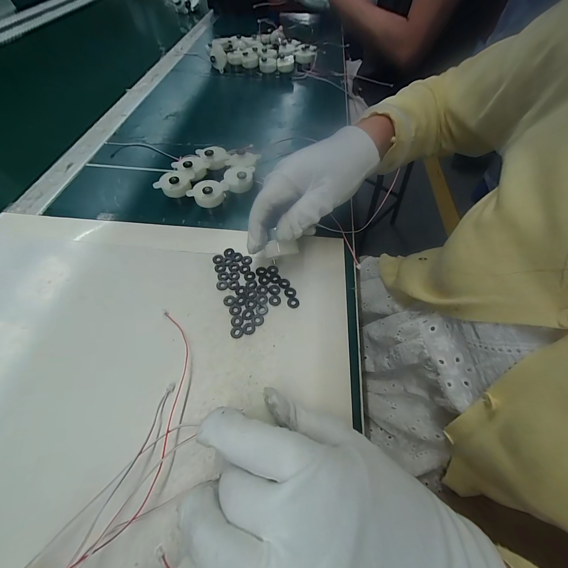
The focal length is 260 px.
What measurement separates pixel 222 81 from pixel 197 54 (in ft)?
0.430

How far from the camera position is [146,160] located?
0.356m

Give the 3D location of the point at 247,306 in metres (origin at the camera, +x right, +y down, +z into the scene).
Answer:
(-0.032, 0.020, 0.235)

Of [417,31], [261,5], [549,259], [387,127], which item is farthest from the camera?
[261,5]

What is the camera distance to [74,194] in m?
0.319

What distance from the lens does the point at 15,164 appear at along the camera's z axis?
2.686 feet

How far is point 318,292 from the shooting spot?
9.68 inches

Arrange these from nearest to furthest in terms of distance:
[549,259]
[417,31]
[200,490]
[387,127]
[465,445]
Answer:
[200,490]
[549,259]
[465,445]
[387,127]
[417,31]

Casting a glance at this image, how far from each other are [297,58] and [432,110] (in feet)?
1.137

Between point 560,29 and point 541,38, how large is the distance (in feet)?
0.041

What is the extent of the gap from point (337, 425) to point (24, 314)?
0.905ft

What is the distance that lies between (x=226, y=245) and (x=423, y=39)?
705 mm

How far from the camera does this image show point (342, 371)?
204mm

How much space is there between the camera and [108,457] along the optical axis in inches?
6.82

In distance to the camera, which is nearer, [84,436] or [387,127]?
[84,436]

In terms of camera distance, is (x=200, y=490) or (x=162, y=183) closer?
(x=200, y=490)

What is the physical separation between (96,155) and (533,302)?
492mm

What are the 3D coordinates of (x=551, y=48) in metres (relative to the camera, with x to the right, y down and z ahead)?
(0.199, -0.175, 0.196)

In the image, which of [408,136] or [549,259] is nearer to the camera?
[549,259]

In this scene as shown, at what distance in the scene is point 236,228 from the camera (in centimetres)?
29.2

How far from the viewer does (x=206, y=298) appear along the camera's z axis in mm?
240

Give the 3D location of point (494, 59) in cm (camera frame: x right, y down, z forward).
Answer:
(19.7, -21.0, 24.8)

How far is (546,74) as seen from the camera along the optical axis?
200mm
